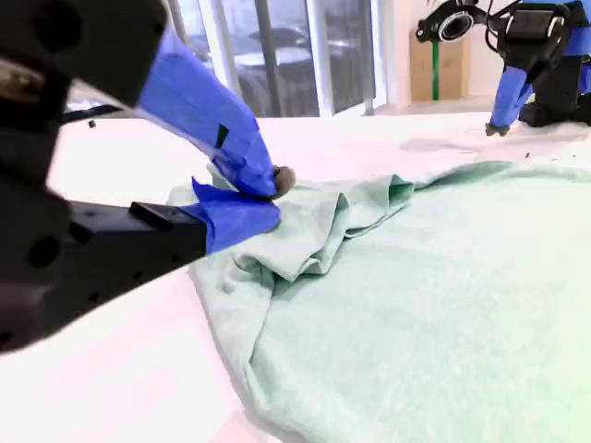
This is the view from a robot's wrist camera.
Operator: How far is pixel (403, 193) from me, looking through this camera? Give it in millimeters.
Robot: 221 millimetres
